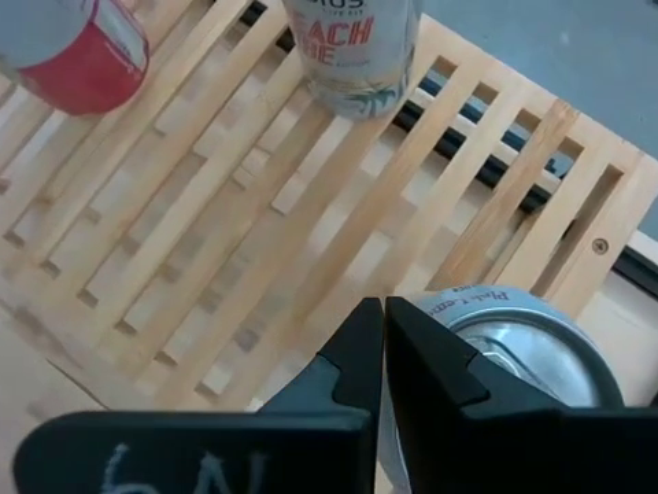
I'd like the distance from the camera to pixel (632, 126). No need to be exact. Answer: I'd estimate 122 cm.
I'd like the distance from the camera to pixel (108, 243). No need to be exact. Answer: I'd estimate 24 cm.
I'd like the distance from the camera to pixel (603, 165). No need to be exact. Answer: I'd estimate 23 cm.
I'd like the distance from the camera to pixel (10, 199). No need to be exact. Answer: I'd estimate 25 cm.
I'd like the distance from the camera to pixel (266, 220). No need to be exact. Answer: I'd estimate 24 cm.
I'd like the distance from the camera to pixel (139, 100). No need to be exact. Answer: I'd estimate 25 cm.
